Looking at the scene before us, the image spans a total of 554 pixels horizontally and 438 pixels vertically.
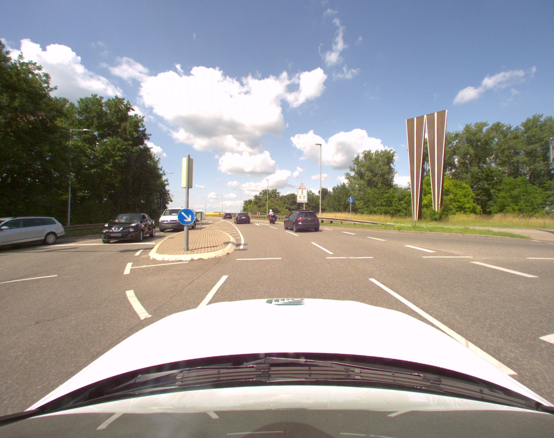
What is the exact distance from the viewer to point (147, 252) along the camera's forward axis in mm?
9336

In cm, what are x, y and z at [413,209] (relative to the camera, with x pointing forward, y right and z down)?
(2578, 1518, -104)

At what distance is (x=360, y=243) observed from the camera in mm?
10310

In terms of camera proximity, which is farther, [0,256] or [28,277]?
[0,256]

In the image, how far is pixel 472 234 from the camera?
1223cm

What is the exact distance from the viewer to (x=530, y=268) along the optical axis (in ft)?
18.7

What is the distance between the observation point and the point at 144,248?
10338 millimetres

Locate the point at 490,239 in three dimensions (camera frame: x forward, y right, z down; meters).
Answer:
(10.78, 9.99, 0.95)

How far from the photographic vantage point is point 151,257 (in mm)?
8124

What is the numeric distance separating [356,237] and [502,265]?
6451 mm

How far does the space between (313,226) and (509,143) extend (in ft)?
243

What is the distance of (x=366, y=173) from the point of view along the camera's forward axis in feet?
248

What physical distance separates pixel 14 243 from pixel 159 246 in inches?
268

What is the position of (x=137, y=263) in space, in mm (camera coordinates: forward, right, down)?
(7261, -4204, 1309)

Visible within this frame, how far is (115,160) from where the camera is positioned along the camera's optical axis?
2186 cm

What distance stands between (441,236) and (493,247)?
11.7 feet

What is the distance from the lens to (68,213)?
801 inches

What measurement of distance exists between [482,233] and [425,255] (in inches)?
297

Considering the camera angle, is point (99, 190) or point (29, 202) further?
point (99, 190)

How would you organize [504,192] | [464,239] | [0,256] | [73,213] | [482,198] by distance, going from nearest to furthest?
1. [0,256]
2. [464,239]
3. [73,213]
4. [504,192]
5. [482,198]

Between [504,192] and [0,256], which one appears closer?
[0,256]

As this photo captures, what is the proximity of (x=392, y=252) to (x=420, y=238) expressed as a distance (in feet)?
15.9

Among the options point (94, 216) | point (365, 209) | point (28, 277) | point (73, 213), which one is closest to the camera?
point (28, 277)
